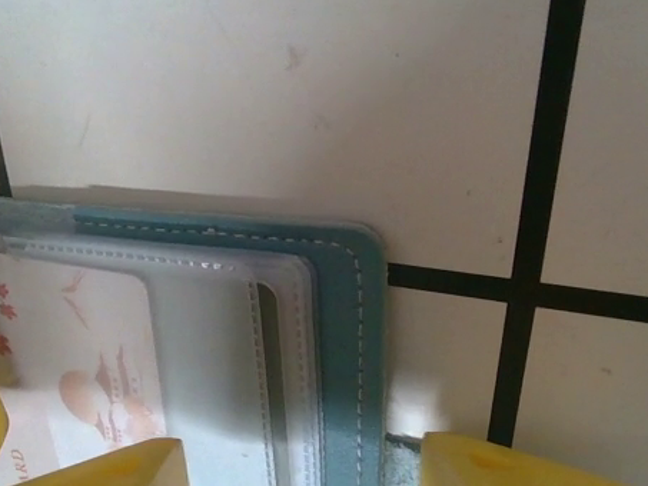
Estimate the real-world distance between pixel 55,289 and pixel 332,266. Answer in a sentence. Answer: Pixel 332,266 lies at a distance from pixel 55,289 of about 5.5 centimeters.
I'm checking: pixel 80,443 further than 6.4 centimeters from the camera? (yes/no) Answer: yes
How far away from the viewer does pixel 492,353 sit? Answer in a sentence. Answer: From the lens, pixel 492,353 is about 8.9 centimeters away.
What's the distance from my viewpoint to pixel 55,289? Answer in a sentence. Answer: The depth of pixel 55,289 is 10.4 centimeters.
